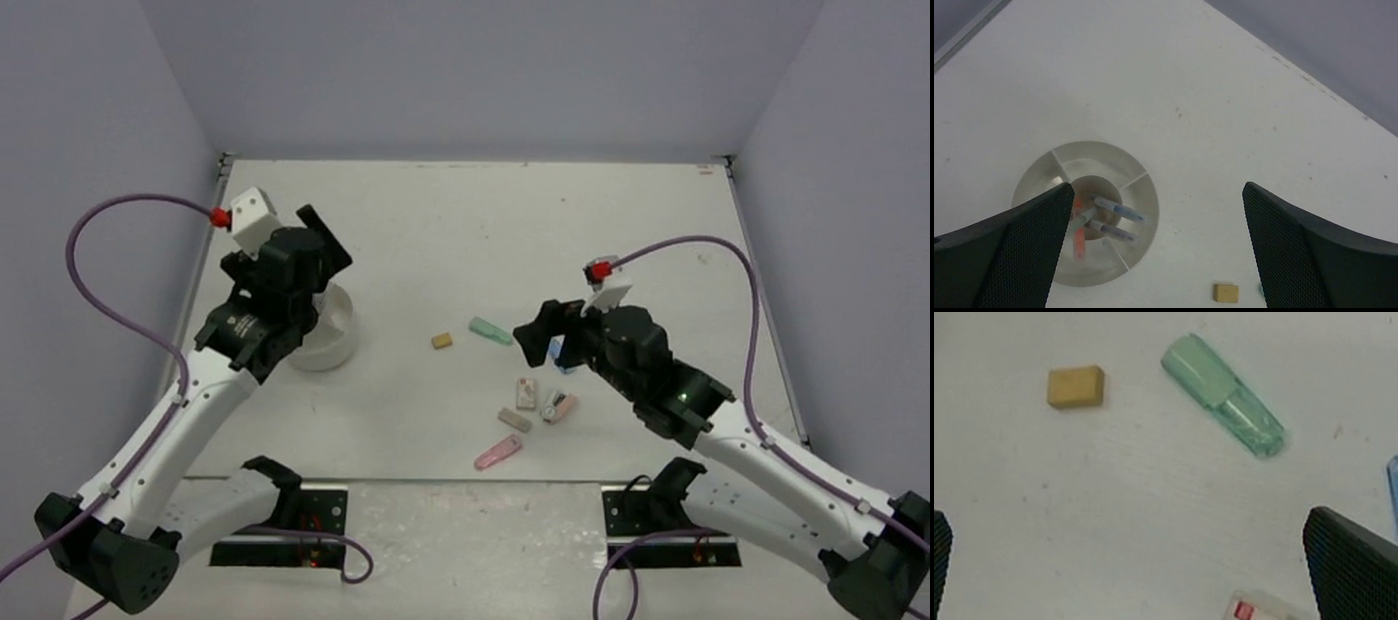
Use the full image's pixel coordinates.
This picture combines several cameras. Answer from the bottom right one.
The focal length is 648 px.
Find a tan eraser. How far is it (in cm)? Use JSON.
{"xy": [1077, 388], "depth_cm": 38.6}
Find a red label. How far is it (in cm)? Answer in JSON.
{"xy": [1244, 610], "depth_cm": 30.6}
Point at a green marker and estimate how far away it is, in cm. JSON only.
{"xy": [1223, 396], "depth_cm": 34.7}
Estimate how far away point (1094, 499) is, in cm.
37.2
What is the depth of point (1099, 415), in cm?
38.8
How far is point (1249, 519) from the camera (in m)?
0.334
